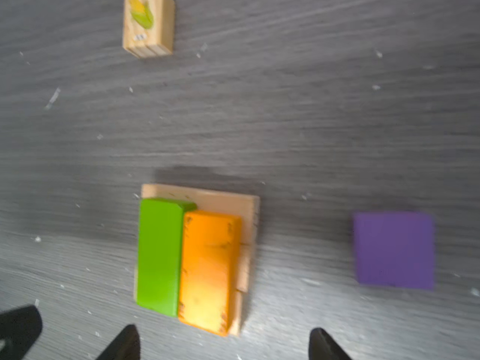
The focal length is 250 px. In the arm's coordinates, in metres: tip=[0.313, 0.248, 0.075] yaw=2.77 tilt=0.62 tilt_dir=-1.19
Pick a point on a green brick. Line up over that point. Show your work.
Green brick: pixel (161, 211)
Going straight down, the gripper lands at: (267, 283)
Error right in the picture ≈ -0.052 m
Error up in the picture ≈ 0.041 m
Picture right, in the arm's axes = (cos(yaw), sin(yaw)) = (cos(2.77), sin(2.77)) = (-0.932, 0.363)
Picture up, in the arm's axes = (-sin(yaw), cos(yaw)) = (-0.363, -0.932)
Move = error right * picture right + error up * picture up = -0.052 * (-0.932, 0.363) + 0.041 * (-0.363, -0.932) = (0.034, -0.057) m
New position = tip + move = (0.313, 0.248) + (0.034, -0.057) = (0.347, 0.191) m
Length of the move = sqrt(0.034^2 + (-0.057)^2) = 0.066 m
Lined up already (within 0.02 m)? 0.066 >= 0.02, so no
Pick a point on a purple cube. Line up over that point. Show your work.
Purple cube: pixel (393, 235)
Going straight down, the gripper lands at: (267, 283)
Error right in the picture ≈ 0.060 m
Error up in the picture ≈ 0.033 m
Picture right, in the arm's axes = (cos(yaw), sin(yaw)) = (cos(2.77), sin(2.77)) = (-0.932, 0.363)
Picture up, in the arm's axes = (-sin(yaw), cos(yaw)) = (-0.363, -0.932)
Move = error right * picture right + error up * picture up = 0.060 * (-0.932, 0.363) + 0.033 * (-0.363, -0.932) = (-0.068, -0.009) m
New position = tip + move = (0.313, 0.248) + (-0.068, -0.009) = (0.245, 0.239) m
Length of the move = sqrt((-0.068)^2 + (-0.009)^2) = 0.069 m
Lined up already (within 0.02 m)? 0.069 >= 0.02, so no
